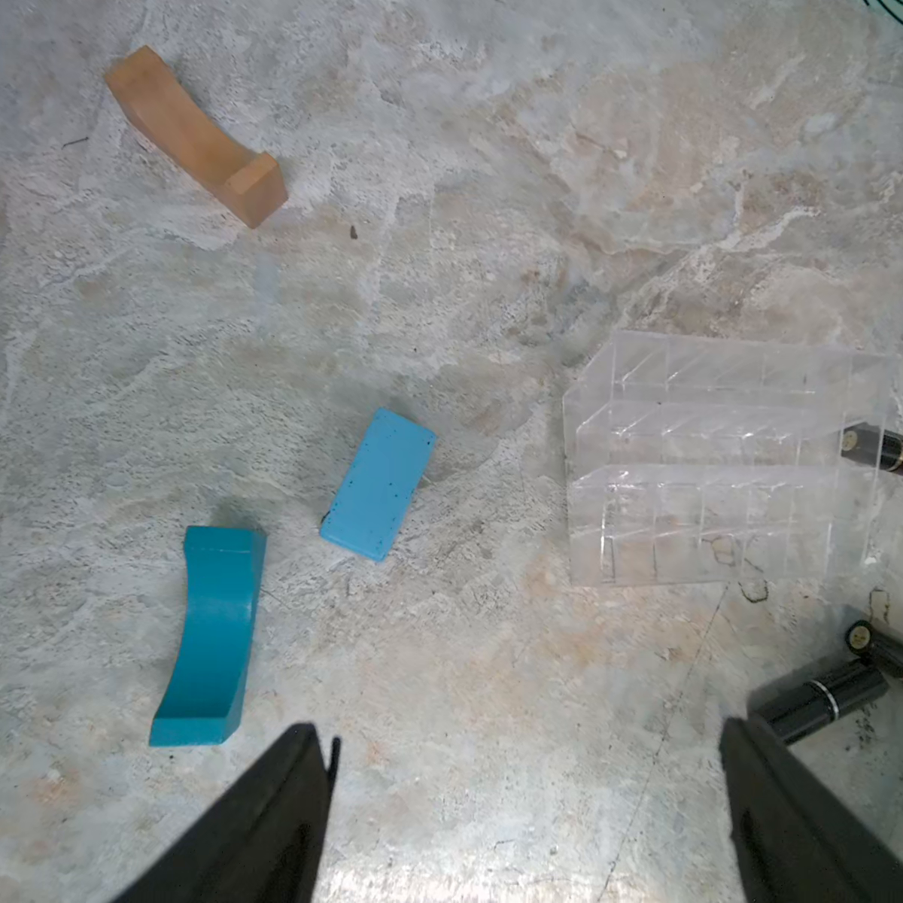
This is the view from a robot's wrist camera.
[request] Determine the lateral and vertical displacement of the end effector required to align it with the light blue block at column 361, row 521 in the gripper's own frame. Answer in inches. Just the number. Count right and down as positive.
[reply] [-2.6, 1.1]
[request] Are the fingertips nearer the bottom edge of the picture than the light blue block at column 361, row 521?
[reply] yes
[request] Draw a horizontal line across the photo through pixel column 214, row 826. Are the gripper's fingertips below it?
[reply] no
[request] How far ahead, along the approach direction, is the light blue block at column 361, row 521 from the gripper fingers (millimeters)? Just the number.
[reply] 113
